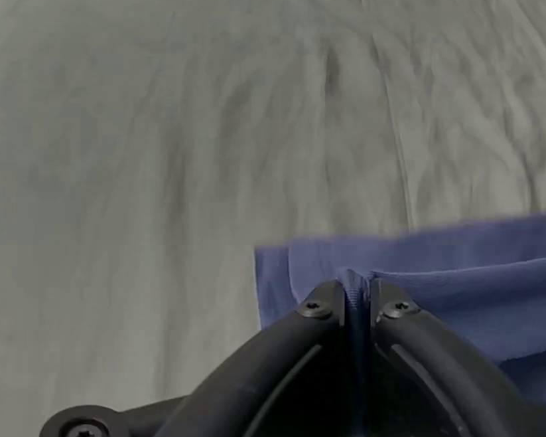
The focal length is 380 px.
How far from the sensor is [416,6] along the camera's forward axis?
34.7 centimetres

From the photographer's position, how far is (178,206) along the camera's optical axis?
0.837 feet

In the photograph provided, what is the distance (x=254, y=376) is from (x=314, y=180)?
19.5cm

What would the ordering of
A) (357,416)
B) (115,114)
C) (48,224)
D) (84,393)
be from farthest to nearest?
(115,114) → (48,224) → (84,393) → (357,416)

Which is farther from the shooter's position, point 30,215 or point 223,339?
point 30,215

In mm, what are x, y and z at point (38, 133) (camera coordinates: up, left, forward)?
(59, 209, 293)

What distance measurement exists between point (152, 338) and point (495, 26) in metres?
0.439

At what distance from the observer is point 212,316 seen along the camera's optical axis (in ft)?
0.730

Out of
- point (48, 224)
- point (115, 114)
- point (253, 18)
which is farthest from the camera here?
point (253, 18)

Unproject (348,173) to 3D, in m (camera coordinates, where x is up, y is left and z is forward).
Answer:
(0.031, -0.052, 0.258)

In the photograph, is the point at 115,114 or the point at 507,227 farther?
the point at 115,114

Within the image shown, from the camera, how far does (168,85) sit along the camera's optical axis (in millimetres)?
308

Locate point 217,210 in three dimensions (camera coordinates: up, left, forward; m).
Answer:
(0.005, 0.037, 0.252)

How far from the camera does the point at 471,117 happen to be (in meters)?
0.272

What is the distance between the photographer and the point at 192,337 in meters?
0.218

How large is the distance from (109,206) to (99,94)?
0.118 meters

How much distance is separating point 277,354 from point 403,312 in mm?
32

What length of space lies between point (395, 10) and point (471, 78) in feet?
0.398

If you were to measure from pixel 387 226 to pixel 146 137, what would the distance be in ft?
0.623

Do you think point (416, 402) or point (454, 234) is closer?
point (416, 402)

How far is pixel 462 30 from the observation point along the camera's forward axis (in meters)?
0.326

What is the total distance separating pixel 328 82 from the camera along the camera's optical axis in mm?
299

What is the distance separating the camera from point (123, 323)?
0.223m
